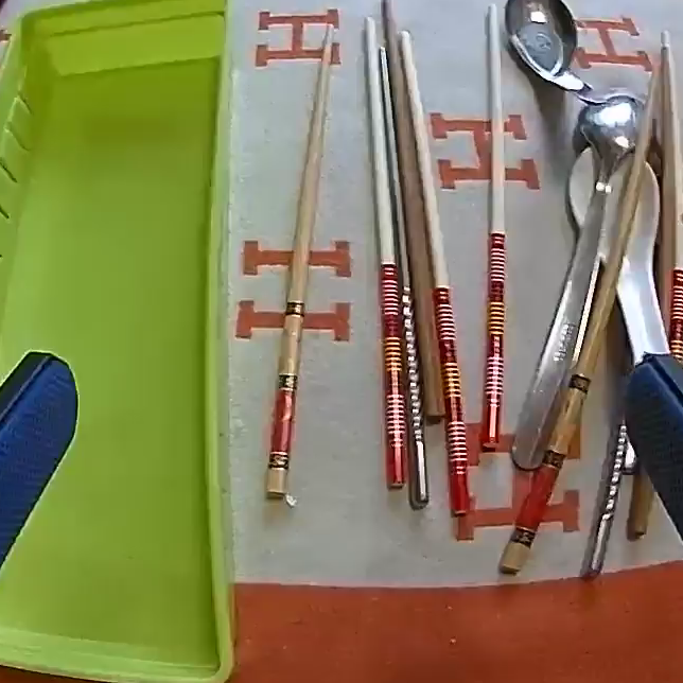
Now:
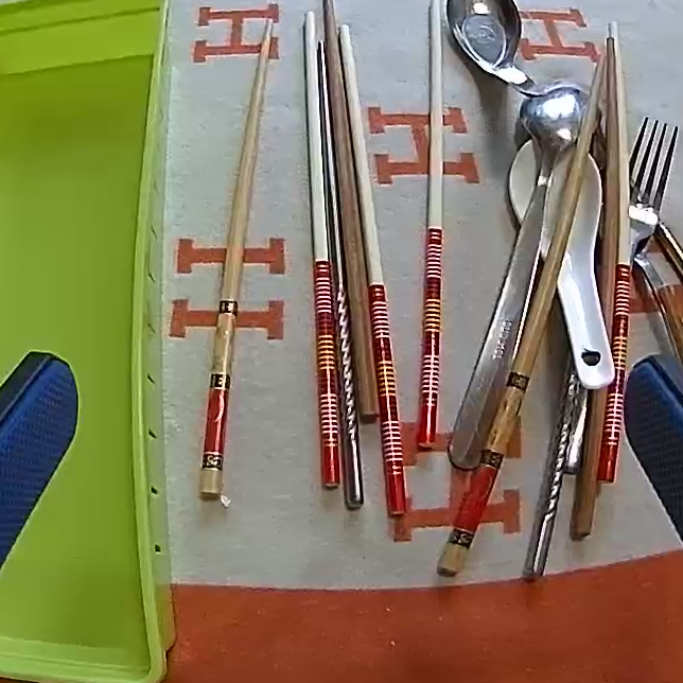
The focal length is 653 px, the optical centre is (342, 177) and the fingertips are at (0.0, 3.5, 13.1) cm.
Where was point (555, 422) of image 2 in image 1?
[614, 423]
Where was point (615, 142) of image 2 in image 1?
[670, 150]
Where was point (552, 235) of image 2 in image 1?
[611, 241]
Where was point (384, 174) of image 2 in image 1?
[447, 179]
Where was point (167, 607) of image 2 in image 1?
[231, 605]
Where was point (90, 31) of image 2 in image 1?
[152, 33]
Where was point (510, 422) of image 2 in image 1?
[572, 423]
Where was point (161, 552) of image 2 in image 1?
[228, 550]
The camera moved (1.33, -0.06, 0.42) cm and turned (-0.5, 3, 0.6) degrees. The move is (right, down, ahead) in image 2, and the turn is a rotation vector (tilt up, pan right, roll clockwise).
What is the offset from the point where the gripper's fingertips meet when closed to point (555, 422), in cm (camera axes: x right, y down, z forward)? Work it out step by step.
Match in image 1: (614, 423)
Lens distortion: too large to triangulate
Depth by eye ~ 22.7 cm
Right of the camera ~ 8.1 cm
Down from the camera ~ 9.3 cm
Offset = (right, down, depth) - fingertips = (8.1, 9.3, 22.7) - (0.0, 3.5, 13.1) = (8.1, 5.8, 9.6) cm
Between the fingers? no
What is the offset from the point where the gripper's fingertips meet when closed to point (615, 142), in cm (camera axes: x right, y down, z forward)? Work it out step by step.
Match in image 1: (670, 150)
Lens distortion: too large to triangulate
Depth by eye ~ 28.2 cm
Right of the camera ~ 12.6 cm
Down from the camera ~ -1.6 cm
Offset = (right, down, depth) - fingertips = (12.6, -1.6, 28.2) - (0.0, 3.5, 13.1) = (12.6, -5.1, 15.1) cm
Between the fingers? no
